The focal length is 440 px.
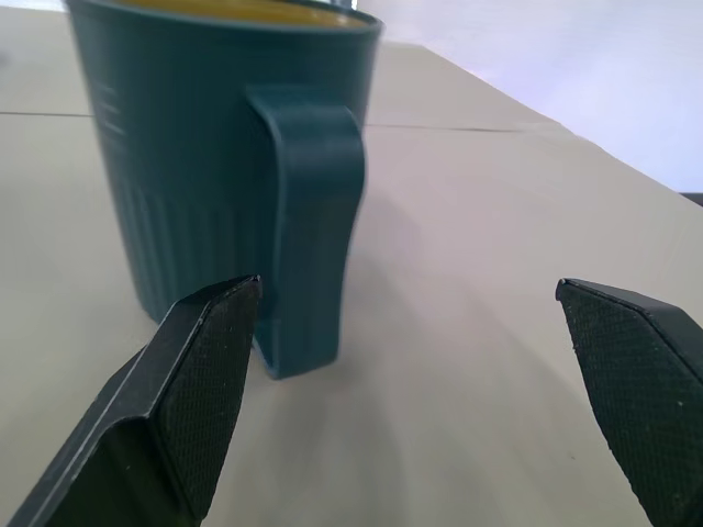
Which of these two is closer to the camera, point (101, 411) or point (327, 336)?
point (101, 411)

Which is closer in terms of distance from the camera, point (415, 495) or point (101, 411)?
point (101, 411)

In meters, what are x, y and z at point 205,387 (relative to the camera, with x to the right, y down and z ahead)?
(-0.022, 0.020, 0.069)

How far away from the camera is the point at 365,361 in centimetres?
14.3

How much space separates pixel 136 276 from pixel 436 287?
0.113 metres

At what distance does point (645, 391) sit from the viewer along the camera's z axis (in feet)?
0.230

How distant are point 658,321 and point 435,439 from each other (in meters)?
0.072

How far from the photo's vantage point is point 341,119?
9.4cm

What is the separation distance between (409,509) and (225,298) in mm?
73

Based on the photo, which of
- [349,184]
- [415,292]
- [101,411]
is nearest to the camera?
[101,411]

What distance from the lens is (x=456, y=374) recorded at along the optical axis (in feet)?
0.472

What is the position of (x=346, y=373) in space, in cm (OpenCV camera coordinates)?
(0.0, 3.5, 13.8)

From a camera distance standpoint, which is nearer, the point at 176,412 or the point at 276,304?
the point at 176,412

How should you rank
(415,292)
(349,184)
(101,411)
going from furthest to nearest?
(415,292) > (349,184) > (101,411)

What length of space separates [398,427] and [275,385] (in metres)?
0.038

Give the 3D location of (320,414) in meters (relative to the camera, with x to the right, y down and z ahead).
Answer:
(-0.007, 0.044, 0.126)

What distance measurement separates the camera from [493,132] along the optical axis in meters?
0.389

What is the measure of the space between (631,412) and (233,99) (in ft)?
0.316

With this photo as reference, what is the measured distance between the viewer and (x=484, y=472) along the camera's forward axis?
0.117m

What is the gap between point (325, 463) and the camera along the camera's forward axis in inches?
4.51

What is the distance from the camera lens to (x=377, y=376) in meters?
0.140

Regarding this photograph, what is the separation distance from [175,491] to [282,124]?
0.221 ft

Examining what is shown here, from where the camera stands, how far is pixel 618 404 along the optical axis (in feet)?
0.251
